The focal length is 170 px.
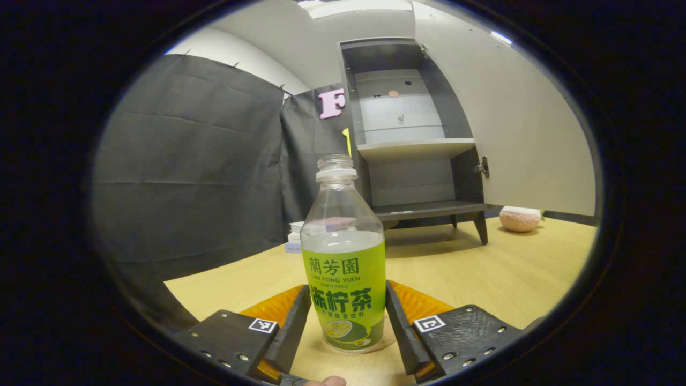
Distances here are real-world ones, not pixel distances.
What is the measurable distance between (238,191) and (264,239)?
0.108 metres

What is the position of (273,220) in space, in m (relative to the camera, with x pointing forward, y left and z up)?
(0.295, 0.127, -0.051)

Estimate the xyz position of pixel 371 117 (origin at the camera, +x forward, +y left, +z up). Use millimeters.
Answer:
(195, -37, 112)

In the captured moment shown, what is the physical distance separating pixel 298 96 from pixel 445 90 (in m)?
0.371

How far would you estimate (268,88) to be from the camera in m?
0.328

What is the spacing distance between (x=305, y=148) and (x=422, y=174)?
22.5 centimetres

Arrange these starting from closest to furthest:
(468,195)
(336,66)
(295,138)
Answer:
(468,195) < (295,138) < (336,66)

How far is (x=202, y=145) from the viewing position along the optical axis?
0.189m

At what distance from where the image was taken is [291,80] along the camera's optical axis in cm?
67.1

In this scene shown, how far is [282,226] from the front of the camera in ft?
1.005

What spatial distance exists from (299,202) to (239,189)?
4.43 inches

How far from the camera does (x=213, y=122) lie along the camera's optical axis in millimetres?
201

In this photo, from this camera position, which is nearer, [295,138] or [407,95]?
[407,95]

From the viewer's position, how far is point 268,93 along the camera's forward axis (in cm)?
32.5

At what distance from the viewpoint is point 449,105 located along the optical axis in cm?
13.9

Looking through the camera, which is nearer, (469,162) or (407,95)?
(469,162)

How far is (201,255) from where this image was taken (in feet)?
0.598

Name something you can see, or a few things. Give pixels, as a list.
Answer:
- green-labelled clear plastic bottle (345, 268)
